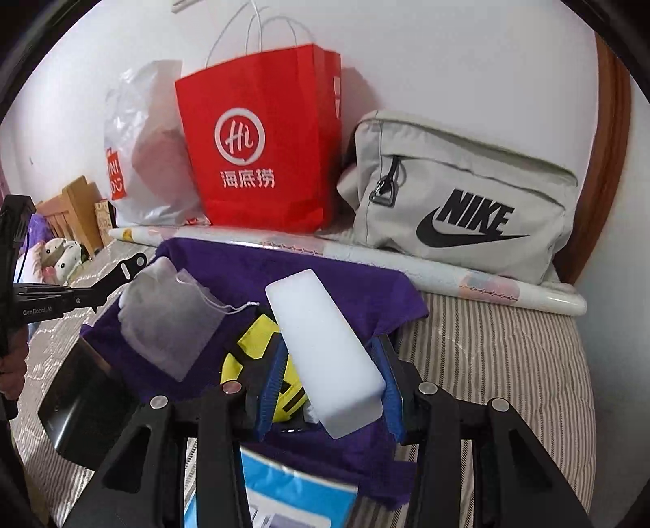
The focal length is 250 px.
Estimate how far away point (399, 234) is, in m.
0.289
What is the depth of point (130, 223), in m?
0.375
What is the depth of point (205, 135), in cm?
29.6
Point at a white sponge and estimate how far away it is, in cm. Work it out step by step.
Location: (321, 349)
Opposite edges: (294, 366), (356, 336)
Size in the image = √((356 − 294)² + (366 − 336)²) = 69 px
Physical size ≈ 3.1 cm
Depth = focal length × physical size / size in the image = 250 × 3.1 / 69 = 11.2 cm
